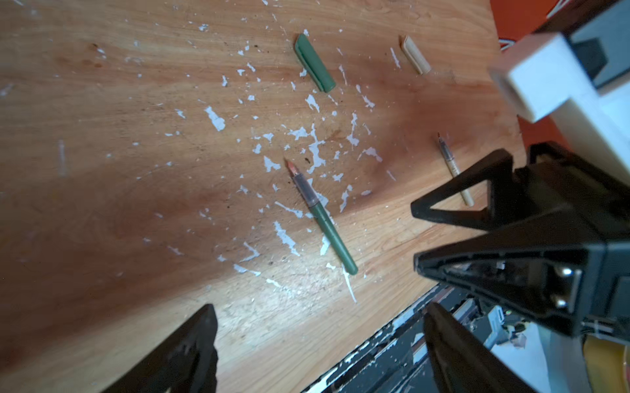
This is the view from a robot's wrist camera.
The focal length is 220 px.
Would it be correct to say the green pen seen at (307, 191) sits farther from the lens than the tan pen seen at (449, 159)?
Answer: no
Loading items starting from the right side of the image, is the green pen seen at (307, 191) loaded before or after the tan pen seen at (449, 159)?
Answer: after
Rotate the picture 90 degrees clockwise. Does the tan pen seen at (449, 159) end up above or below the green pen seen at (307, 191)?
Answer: below
